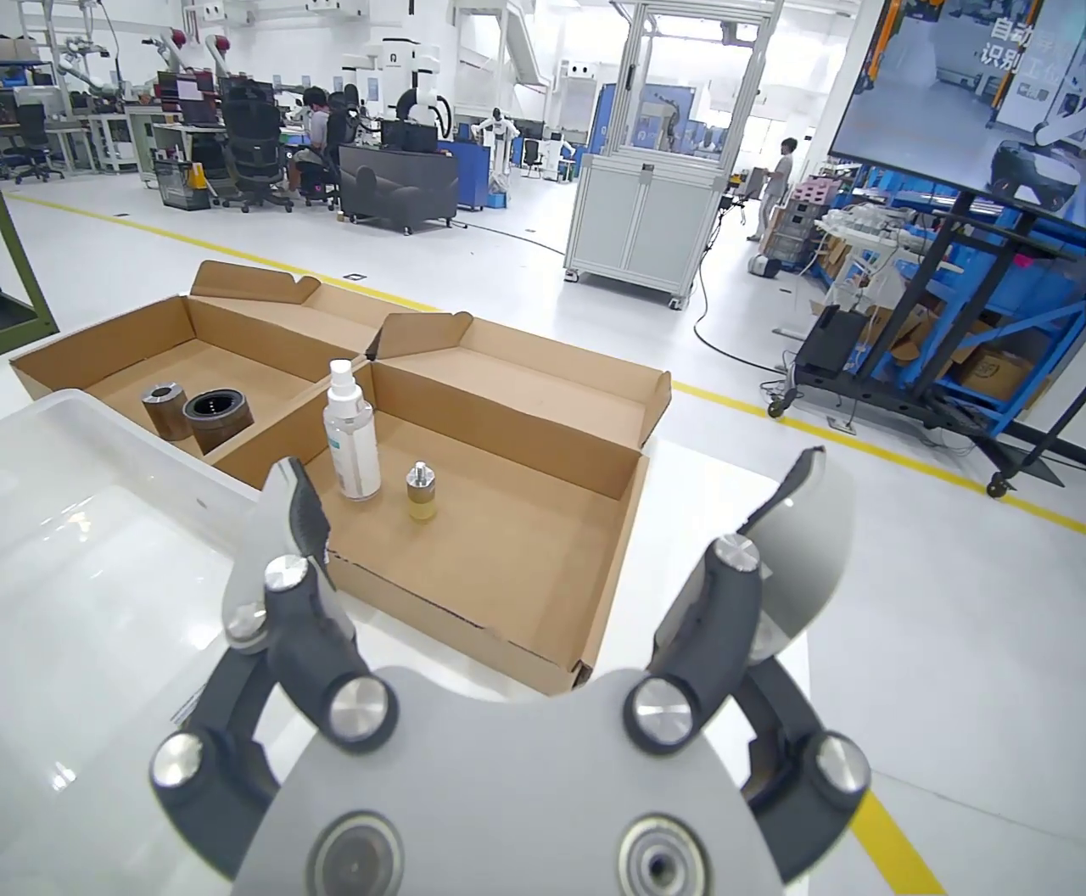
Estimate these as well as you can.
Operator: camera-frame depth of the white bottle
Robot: about 32.9 centimeters
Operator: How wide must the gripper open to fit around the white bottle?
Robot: about 3.8 centimeters
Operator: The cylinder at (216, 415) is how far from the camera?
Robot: about 35.5 centimeters
